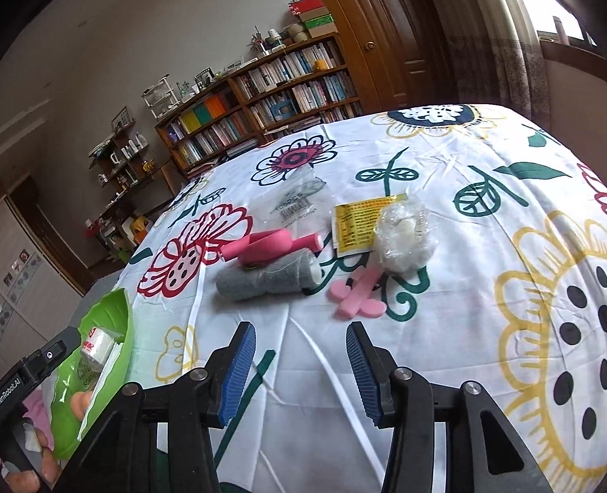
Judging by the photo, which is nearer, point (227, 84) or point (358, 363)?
point (358, 363)

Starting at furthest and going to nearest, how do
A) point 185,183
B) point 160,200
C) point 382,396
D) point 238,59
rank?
point 160,200 → point 185,183 → point 238,59 → point 382,396

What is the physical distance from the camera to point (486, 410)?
4.8cm

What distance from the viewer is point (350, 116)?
1.56 m

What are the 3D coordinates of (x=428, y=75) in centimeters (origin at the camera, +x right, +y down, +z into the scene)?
(94.1, -132.8, 133.6)

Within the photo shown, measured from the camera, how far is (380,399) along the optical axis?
64 mm

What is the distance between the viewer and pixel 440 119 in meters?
0.31

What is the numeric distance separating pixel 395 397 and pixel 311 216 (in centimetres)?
19.2

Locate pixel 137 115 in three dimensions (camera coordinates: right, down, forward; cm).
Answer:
(-160.1, -131.4, 172.1)

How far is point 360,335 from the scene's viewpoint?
99mm

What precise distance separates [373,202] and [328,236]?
5.2cm

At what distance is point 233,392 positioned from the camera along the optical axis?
0.243ft

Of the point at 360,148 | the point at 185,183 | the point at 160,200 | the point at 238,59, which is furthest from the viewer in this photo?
the point at 160,200

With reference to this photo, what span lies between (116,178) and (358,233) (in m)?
2.99

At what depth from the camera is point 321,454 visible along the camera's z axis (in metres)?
0.09

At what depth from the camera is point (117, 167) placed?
1.96m

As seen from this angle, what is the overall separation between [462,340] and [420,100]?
198.4 cm

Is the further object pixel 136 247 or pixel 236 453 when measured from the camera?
pixel 136 247

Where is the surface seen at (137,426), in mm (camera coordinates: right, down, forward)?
(-49, 52, 44)

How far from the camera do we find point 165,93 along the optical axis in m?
1.47

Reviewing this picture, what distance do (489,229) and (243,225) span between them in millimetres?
252

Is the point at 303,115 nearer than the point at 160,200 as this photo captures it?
Yes

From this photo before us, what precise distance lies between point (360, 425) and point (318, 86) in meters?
1.82
